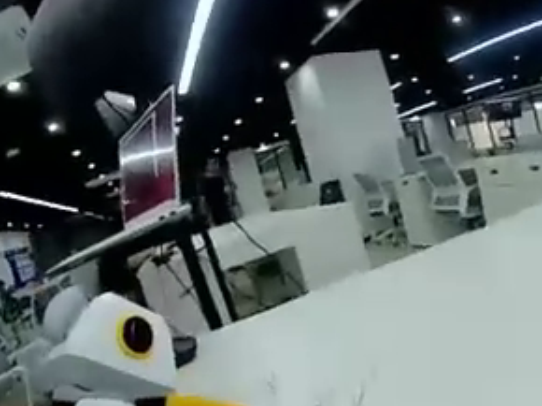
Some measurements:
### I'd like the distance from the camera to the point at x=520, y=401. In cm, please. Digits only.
18.1

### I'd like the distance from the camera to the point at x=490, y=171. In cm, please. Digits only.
258.9

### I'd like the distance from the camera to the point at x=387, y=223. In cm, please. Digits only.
406.4

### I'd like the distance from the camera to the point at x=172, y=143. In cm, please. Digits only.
73.2

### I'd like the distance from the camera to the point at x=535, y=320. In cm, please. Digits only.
27.1

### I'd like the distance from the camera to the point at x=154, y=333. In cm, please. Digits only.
22.6

